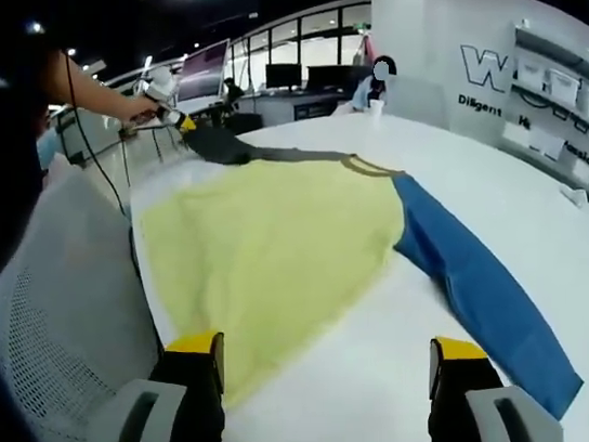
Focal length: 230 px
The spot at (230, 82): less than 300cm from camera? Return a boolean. False
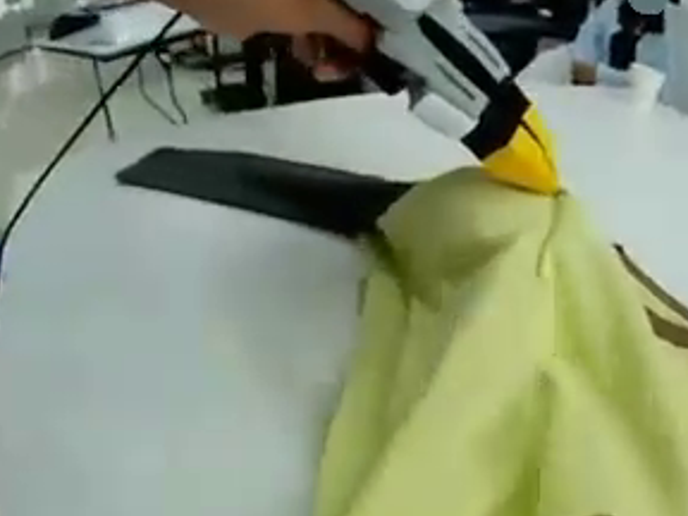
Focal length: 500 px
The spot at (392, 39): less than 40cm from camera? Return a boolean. True
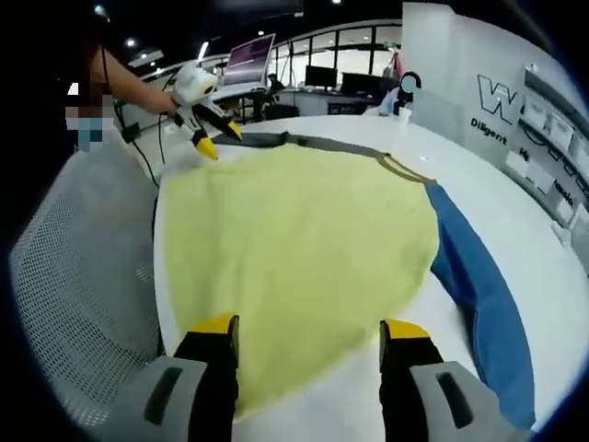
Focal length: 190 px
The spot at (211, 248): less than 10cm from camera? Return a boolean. False
